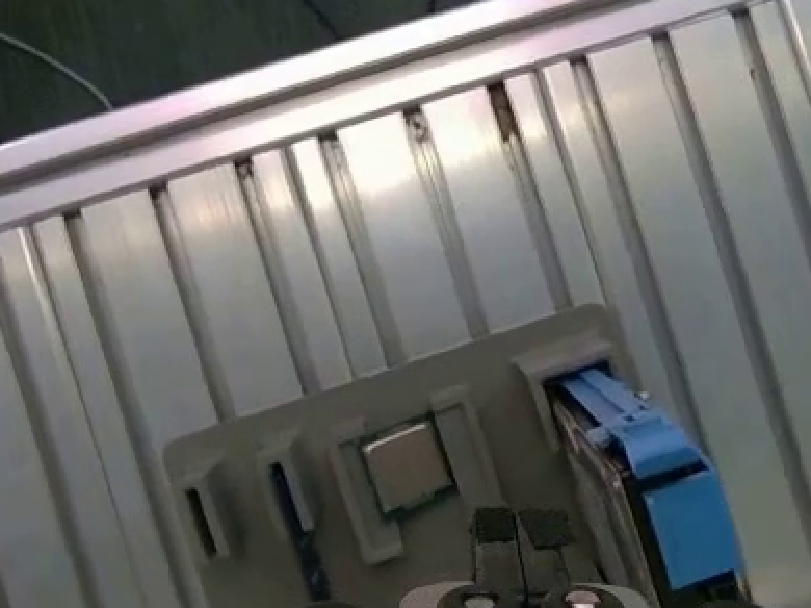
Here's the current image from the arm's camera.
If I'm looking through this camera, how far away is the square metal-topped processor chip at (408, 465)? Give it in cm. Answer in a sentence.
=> The estimated depth of the square metal-topped processor chip at (408, 465) from the camera is 35.5 cm.
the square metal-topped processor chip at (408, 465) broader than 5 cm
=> no
